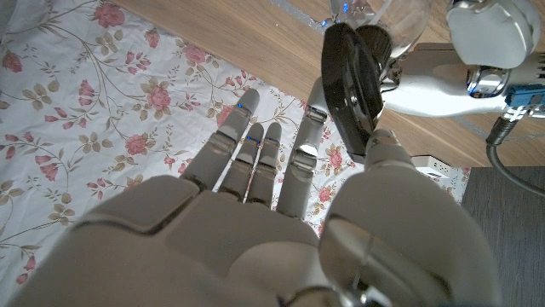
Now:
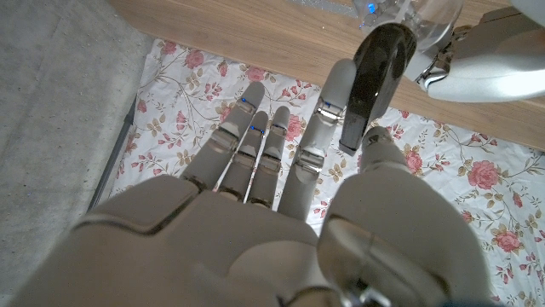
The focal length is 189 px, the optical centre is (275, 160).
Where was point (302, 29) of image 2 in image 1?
[256, 20]
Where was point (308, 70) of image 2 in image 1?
[256, 63]
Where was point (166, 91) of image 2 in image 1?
[60, 49]
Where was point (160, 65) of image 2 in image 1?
[49, 9]
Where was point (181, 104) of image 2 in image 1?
[88, 71]
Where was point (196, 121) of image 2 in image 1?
[111, 97]
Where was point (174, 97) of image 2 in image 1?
[76, 60]
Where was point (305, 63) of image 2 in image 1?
[253, 55]
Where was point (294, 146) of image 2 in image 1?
hidden
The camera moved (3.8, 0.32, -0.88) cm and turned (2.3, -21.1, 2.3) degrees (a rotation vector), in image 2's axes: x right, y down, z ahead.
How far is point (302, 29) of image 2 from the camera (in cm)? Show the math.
In image 1: (256, 20)
Lens distortion: small, but non-square pixels can throw off triangulation
Depth by eye ≈ 39.9 cm
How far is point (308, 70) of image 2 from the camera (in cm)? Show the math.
In image 1: (256, 63)
Lens distortion: small, but non-square pixels can throw off triangulation
Depth by eye ≈ 52.8 cm
